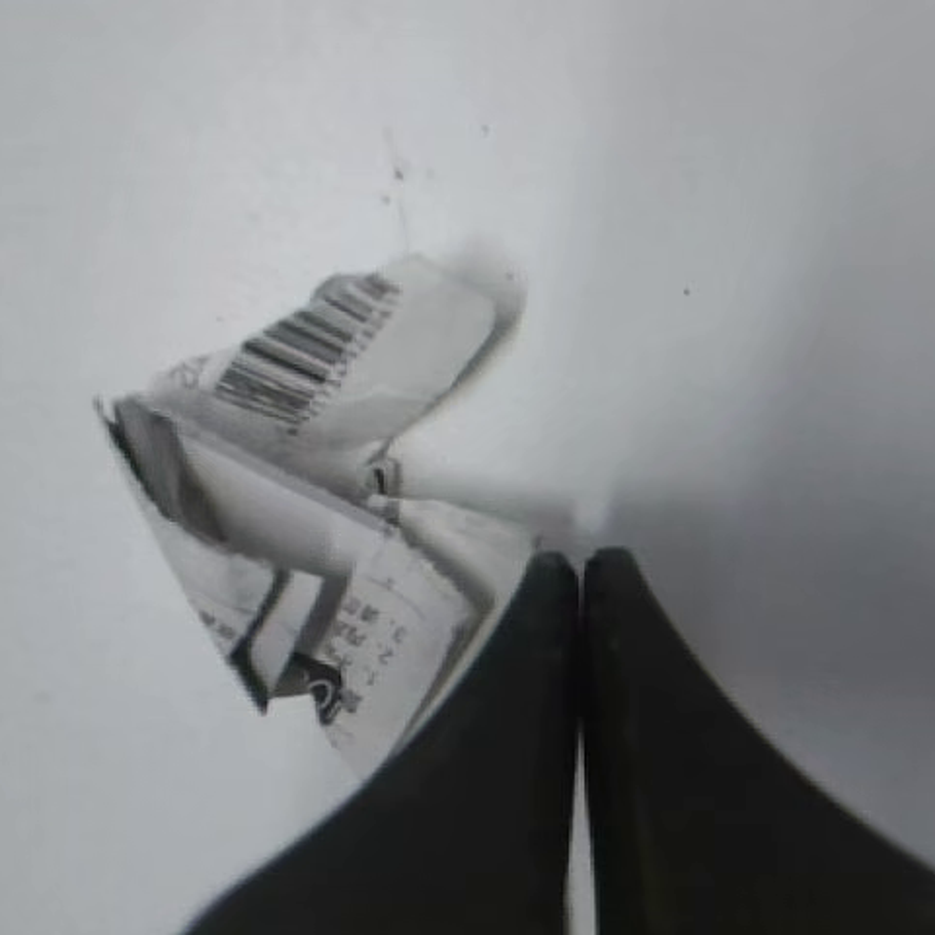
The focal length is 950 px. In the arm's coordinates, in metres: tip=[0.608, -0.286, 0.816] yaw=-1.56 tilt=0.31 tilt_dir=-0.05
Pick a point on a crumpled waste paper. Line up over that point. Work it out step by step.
Crumpled waste paper: pixel (300, 505)
Where the gripper would land: (575, 559)
Gap right in the picture ≈ -0.043 m
Gap up in the picture ≈ 0.010 m
Picture right, in the arm's axes = (cos(yaw), sin(yaw)) = (cos(-1.56), sin(-1.56)) = (0.011, -1.000)
Picture up, in the arm's axes = (-sin(yaw), cos(yaw)) = (1.000, 0.011)
Move = gap right × picture right + gap up × picture up = -0.043 × (0.011, -1.000) + 0.010 × (1.000, 0.011) = (0.010, 0.043) m
New position = tip + move = (0.608, -0.286) + (0.010, 0.043) = (0.618, -0.243) m
Distance to move = √(0.010² + 0.043²) = 0.044 m
Lined up to begin with (within 0.02 m)? 0.044 ≥ 0.02, so no
